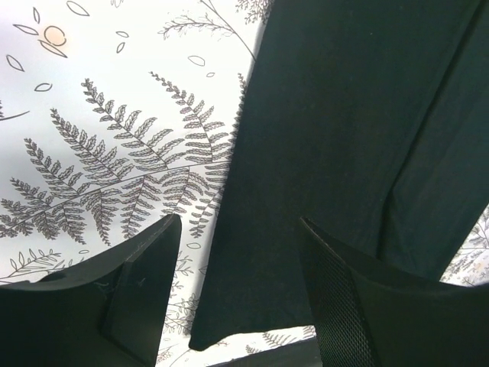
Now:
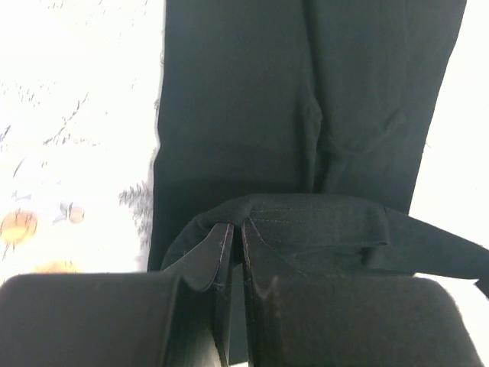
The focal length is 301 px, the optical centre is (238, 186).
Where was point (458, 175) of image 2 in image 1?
out of view
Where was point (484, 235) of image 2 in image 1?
out of view
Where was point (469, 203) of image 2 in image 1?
out of view
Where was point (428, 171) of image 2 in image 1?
out of view
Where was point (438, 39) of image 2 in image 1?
out of view
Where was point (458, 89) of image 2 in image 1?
out of view
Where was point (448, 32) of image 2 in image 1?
out of view
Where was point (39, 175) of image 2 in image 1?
out of view
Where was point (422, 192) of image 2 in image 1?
out of view
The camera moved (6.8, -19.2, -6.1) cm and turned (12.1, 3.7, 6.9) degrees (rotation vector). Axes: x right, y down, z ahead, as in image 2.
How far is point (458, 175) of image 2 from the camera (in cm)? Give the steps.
Same point in image 1: out of view, so can't triangulate
Depth ≈ 34.6 cm
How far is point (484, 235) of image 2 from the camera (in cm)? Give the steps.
Same point in image 1: out of view, so can't triangulate
Depth ≈ 40.4 cm
